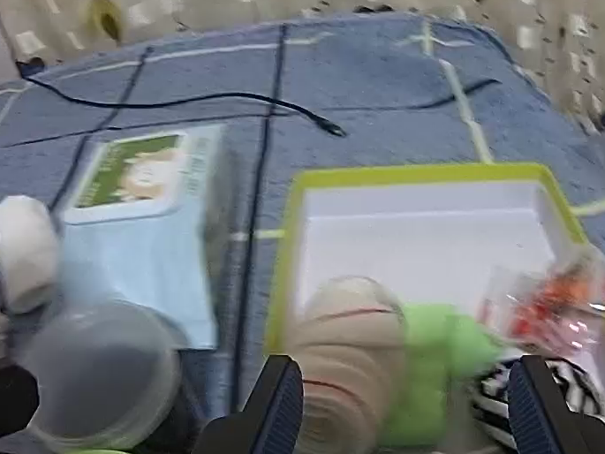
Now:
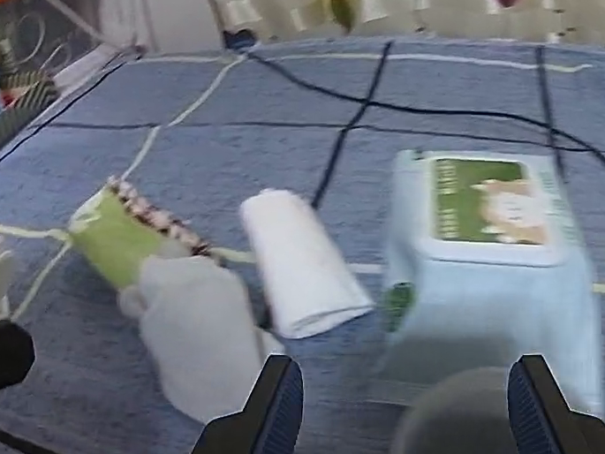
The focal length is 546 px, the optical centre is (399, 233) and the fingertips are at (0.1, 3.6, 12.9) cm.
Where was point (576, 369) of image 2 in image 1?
[187, 301]
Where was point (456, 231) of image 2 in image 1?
[92, 199]
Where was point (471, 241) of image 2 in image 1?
[100, 205]
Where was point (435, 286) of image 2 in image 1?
[72, 247]
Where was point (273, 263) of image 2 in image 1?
[6, 256]
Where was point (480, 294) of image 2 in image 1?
[105, 248]
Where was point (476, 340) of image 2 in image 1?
[103, 287]
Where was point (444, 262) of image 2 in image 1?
[78, 226]
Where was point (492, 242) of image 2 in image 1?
[116, 203]
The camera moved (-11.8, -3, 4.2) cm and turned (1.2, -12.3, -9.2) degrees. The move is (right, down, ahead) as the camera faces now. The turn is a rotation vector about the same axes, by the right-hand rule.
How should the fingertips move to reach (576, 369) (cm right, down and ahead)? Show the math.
Match in image 1: (187, 301)
Lens distortion: too large to triangulate
Estimated depth ≈ 20.3 cm
Right of the camera ≈ 7.0 cm
Down from the camera ≈ 5.4 cm
Offset = (right, down, depth) − fingertips = (7.0, 5.4, 20.3) − (0.1, 3.6, 12.9) = (6.9, 1.8, 7.4) cm
Between the fingers? no
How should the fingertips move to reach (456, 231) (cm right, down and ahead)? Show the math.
Match in image 1: (92, 199)
Lens distortion: too large to triangulate
Estimated depth ≈ 22.5 cm
Right of the camera = (x − centre x) × depth / focal length = (456 − 399) × 22.5 / 546 = 2.3 cm
Down from the camera = (y − centre y) × depth / focal length = (231 − 233) × 22.5 / 546 = -0.1 cm
Offset = (right, down, depth) − fingertips = (2.3, -0.1, 22.5) − (0.1, 3.6, 12.9) = (2.2, -3.7, 9.6) cm
Between the fingers? no
